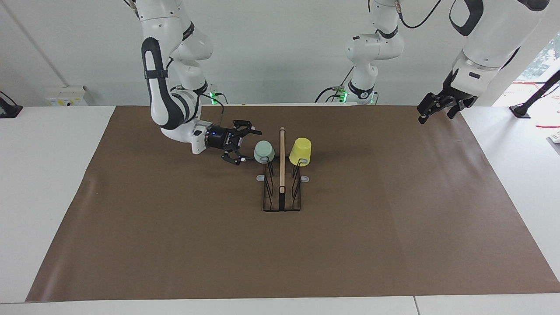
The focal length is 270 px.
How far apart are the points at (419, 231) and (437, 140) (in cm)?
44.8
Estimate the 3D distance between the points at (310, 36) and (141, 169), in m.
1.225
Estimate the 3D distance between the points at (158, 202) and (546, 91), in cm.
166.5
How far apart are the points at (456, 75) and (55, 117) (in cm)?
148.6
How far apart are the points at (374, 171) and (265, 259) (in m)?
0.531
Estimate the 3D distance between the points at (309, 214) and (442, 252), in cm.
44.2
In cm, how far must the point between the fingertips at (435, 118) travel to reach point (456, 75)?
20.2
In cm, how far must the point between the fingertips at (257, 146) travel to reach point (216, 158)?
26.0
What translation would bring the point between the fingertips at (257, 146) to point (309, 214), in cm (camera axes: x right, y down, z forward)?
17.6, 23.7, 5.5
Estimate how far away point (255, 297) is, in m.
0.784
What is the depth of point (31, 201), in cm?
94.4
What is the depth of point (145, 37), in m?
0.752
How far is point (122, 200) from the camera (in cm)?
95.5
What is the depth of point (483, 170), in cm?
106.7
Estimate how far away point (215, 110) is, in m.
1.222
